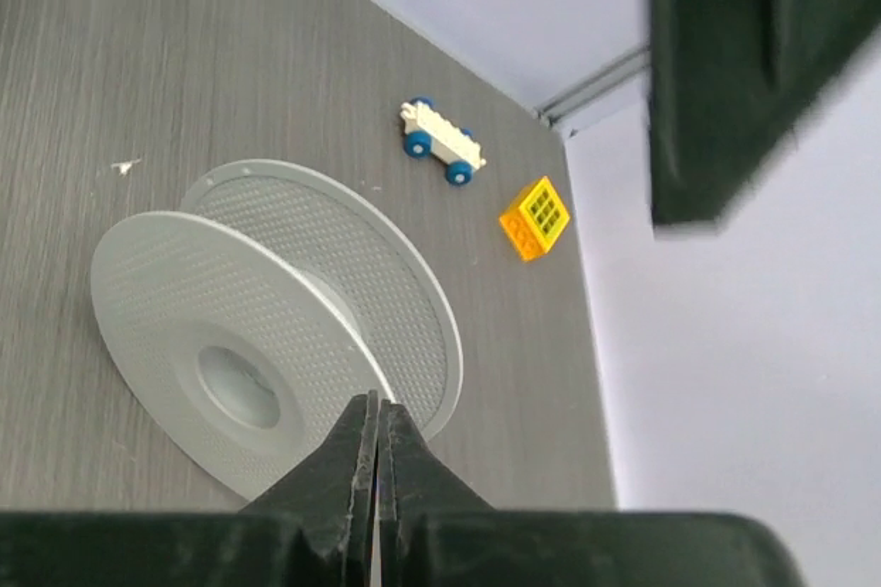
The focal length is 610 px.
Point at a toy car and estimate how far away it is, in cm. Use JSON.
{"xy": [441, 141], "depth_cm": 64.2}
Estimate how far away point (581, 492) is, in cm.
68.6
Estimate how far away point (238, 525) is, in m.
0.034
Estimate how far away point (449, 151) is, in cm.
65.1
